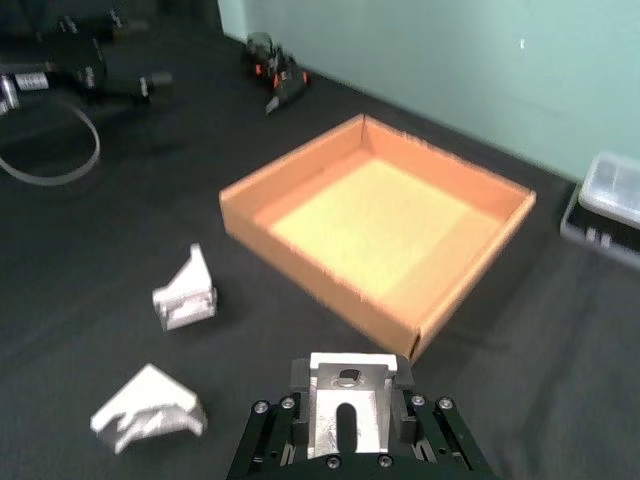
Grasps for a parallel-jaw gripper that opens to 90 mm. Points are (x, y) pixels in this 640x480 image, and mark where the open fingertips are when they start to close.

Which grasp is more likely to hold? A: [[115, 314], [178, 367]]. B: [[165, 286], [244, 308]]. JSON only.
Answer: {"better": "B", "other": "slips"}

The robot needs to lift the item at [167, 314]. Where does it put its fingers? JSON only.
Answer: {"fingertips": [[161, 284], [242, 321]]}

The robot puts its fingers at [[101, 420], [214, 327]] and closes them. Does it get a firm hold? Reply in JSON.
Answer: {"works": false, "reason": "slips"}

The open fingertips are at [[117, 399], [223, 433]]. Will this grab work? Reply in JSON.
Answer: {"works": true}

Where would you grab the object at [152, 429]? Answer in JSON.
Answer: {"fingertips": [[100, 477], [206, 392]]}

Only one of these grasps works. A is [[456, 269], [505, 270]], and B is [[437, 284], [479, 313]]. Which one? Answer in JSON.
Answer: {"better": "B", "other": "off_balance"}

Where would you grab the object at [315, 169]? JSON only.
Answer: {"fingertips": [[446, 266], [500, 294]]}

